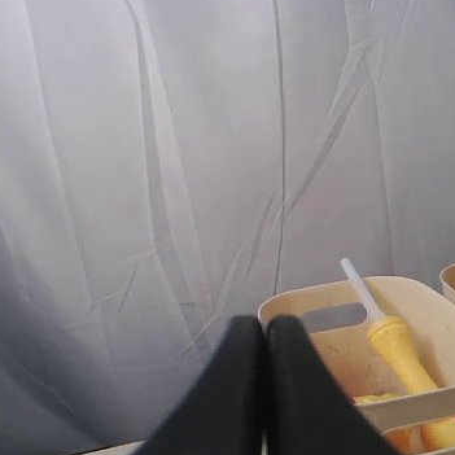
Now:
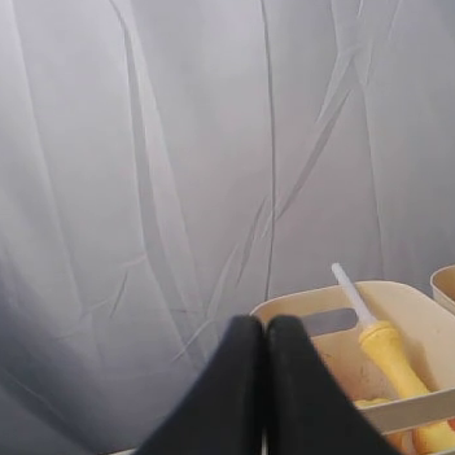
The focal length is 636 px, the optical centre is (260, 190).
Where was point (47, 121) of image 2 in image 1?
[58, 114]
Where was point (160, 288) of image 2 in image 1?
[169, 281]
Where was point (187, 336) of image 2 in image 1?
[195, 329]
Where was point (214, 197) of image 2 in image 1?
[223, 191]
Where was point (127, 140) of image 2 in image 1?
[137, 134]
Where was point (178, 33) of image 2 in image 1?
[188, 26]
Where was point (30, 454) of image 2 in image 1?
[39, 445]
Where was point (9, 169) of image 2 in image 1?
[20, 161]
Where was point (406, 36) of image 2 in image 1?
[418, 31]
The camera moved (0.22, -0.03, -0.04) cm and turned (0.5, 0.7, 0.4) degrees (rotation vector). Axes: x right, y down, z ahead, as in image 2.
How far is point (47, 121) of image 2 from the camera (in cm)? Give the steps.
Same point in image 1: (58, 114)
Lens distortion: small
Corrected for the turn = (58, 114) rotated by (-0.5, -0.7, -0.4) degrees = (49, 121)
Disparity in x = 49 - 47 = 2 px, too small to triangulate
Depth ~ 79.1 cm
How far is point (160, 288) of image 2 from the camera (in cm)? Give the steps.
Same point in image 1: (169, 281)
Lens distortion: small
Corrected for the turn = (169, 281) rotated by (-0.5, -0.7, -0.4) degrees = (162, 288)
Disparity in x = 162 - 160 = 2 px, too small to triangulate
Depth ~ 85.8 cm
